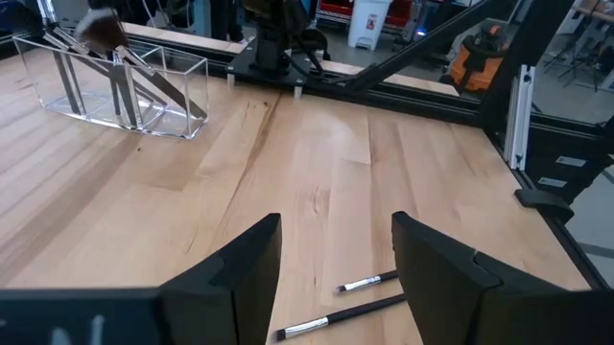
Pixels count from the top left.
Prompt: Is the gripper more to the left than the brush at pixel 99,30 is?
(A) No
(B) Yes
Response: A

Prompt: Determine the lateral and vertical displacement of the end effector required to align it with the silver ferrule at pixel 310,326 in the gripper's frame.
(A) left by 1 centimetre and up by 11 centimetres
(B) left by 1 centimetre and down by 11 centimetres
Response: B

Prompt: Determine if the end effector, advanced 31 centimetres along its pointing direction, would still be short of the brush at pixel 99,30.
(A) No
(B) Yes
Response: A

Prompt: How far is the silver ferrule at pixel 310,326 from me, looking through this camera?
(A) 6 centimetres
(B) 3 centimetres
(C) 11 centimetres
(D) 21 centimetres
Response: D

